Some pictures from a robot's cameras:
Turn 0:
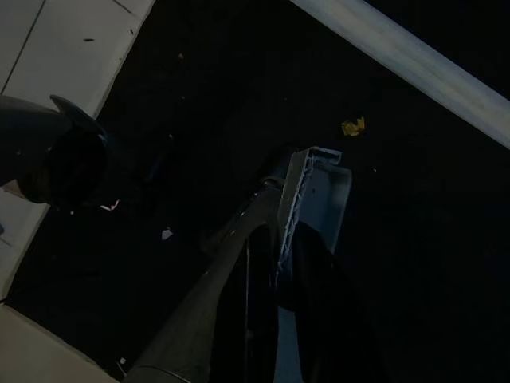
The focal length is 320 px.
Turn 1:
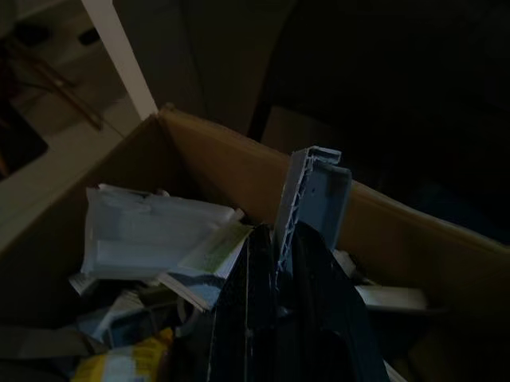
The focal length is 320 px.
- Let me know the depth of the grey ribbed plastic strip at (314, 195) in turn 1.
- 11.0 centimeters
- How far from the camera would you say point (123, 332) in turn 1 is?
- 29.0 centimeters
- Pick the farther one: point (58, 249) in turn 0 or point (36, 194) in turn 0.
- point (58, 249) in turn 0
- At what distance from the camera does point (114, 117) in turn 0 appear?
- 63.8 centimeters
